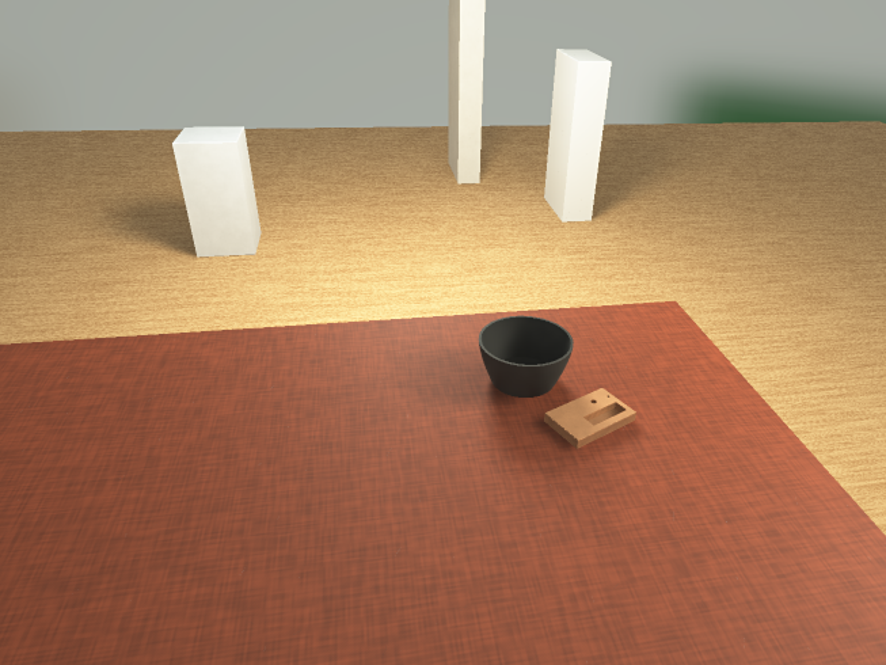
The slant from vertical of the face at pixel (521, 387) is 20°.
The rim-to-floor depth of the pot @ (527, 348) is 2.6 in.
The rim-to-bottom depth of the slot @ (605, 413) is 0.5 in.
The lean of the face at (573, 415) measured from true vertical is 90°.
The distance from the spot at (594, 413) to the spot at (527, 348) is 7.1 in.
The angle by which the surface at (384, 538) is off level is 0°.
